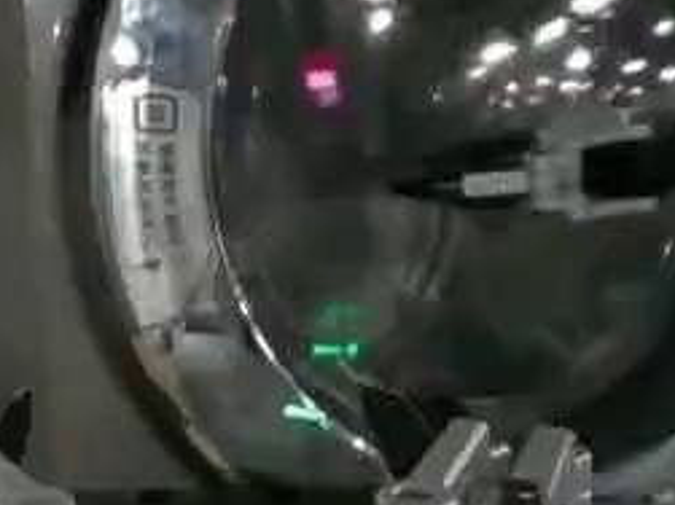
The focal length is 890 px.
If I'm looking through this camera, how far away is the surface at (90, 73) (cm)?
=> 51.5 centimetres
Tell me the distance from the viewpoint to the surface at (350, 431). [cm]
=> 55.1 centimetres
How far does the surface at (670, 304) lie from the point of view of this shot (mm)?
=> 643 millimetres
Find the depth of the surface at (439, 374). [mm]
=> 628 millimetres
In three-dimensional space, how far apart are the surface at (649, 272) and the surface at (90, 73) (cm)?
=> 39.2 centimetres
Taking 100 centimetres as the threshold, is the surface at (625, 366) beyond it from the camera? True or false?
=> false
